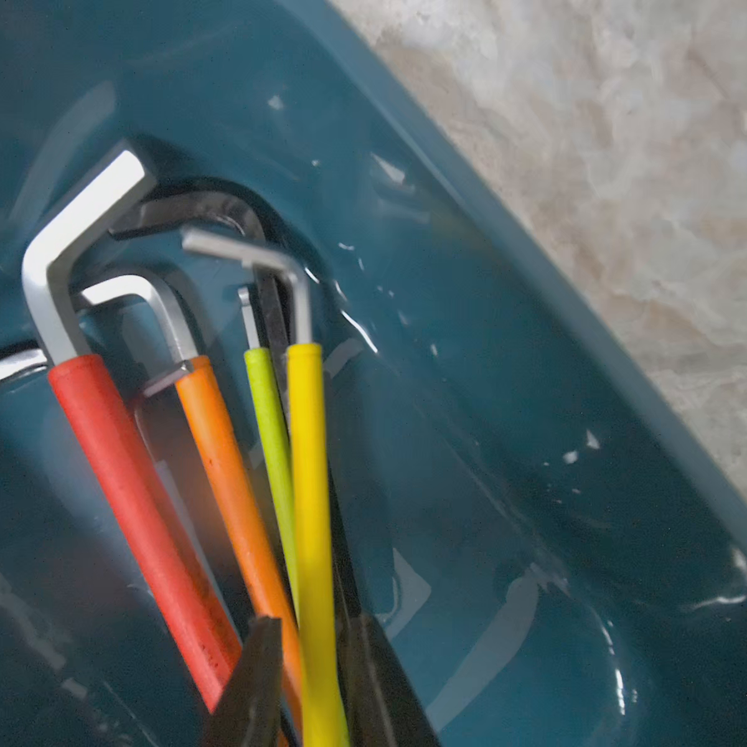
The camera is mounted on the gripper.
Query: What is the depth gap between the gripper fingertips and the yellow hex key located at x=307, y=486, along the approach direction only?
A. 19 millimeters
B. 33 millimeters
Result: A.
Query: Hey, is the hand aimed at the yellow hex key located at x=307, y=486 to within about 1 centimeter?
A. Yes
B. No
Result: B.
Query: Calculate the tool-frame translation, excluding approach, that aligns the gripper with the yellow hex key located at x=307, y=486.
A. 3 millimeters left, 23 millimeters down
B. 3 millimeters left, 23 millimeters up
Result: B.
